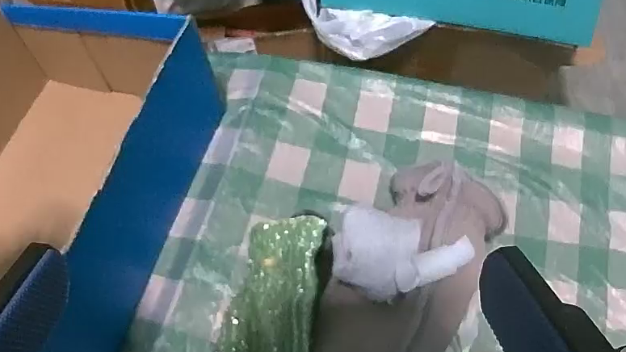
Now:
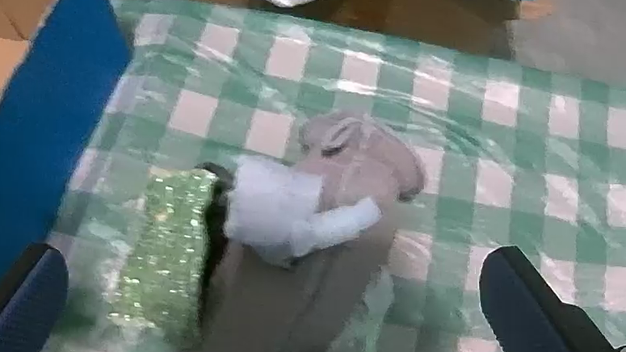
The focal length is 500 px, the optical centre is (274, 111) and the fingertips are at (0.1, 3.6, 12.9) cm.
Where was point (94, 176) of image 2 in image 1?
[196, 224]
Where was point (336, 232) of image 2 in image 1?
[437, 270]
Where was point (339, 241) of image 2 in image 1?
[439, 278]
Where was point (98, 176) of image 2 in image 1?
[201, 224]
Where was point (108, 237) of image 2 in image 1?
[213, 281]
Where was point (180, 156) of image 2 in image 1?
[278, 204]
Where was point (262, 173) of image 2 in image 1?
[367, 219]
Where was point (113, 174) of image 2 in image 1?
[215, 222]
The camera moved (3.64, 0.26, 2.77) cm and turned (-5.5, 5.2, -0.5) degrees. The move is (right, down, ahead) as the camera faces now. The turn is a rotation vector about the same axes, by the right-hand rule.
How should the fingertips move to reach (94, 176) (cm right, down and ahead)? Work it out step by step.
Same point in image 1: (196, 224)
Lens distortion: too large to triangulate
Depth ≈ 34.6 cm
Right of the camera ≈ -13.2 cm
Down from the camera ≈ 4.8 cm
From the fingertips = (right, down, depth) - fingertips = (-13.2, 4.8, 34.6) - (0.1, 3.6, 12.9) = (-13.3, 1.2, 21.7) cm
Between the fingers? no
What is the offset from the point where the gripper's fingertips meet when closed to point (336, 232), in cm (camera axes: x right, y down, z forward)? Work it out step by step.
Same point in image 1: (437, 270)
Lens distortion: too large to triangulate
Depth ≈ 25.5 cm
Right of the camera ≈ 3.2 cm
Down from the camera ≈ 6.4 cm
From the fingertips = (right, down, depth) - fingertips = (3.2, 6.4, 25.5) - (0.1, 3.6, 12.9) = (3.1, 2.8, 12.6) cm
Between the fingers? no
